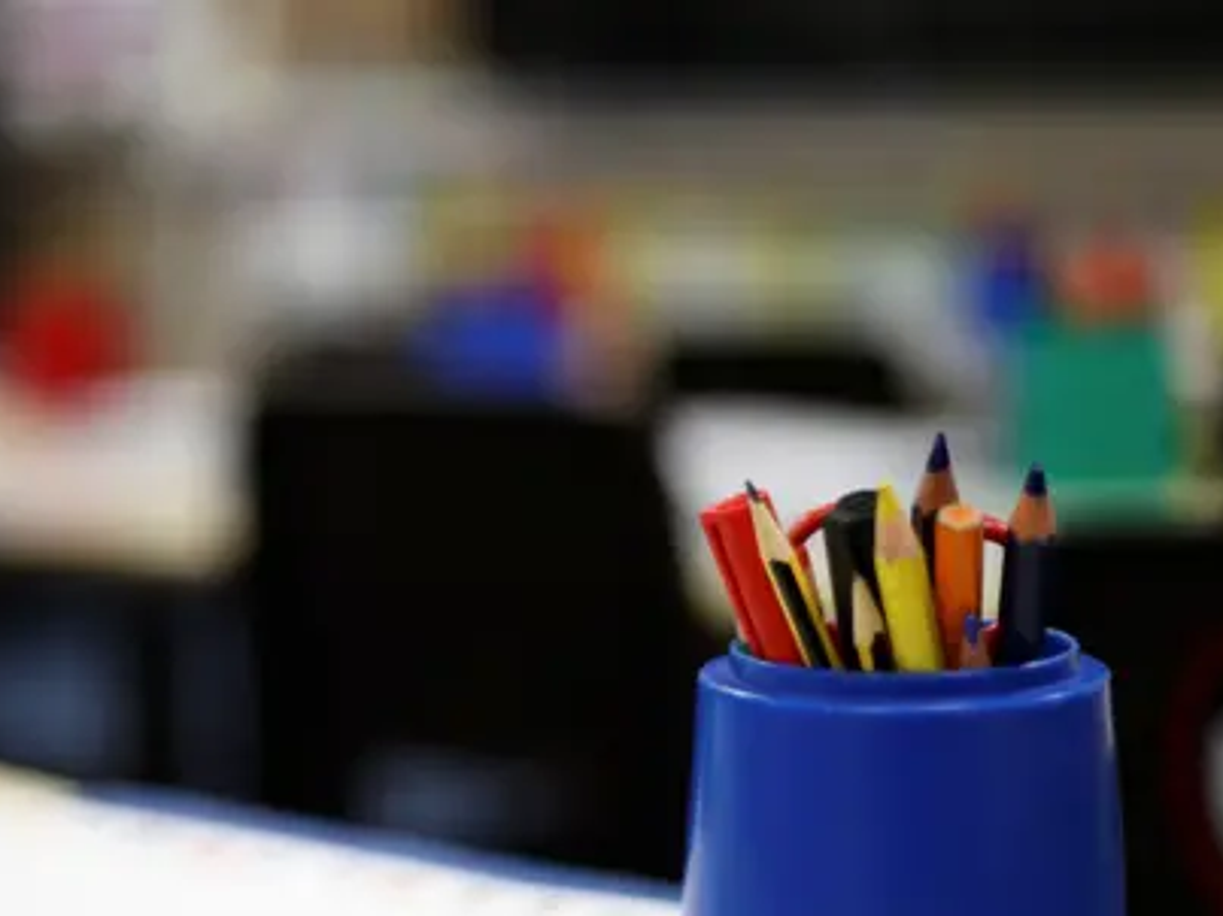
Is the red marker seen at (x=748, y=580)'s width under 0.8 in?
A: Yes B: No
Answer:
A: Yes
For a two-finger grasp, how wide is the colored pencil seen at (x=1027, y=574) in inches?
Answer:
0.4 in.
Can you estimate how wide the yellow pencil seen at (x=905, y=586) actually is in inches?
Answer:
0.4 in.
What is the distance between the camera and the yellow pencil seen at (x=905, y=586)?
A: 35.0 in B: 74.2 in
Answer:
A: 35.0 in
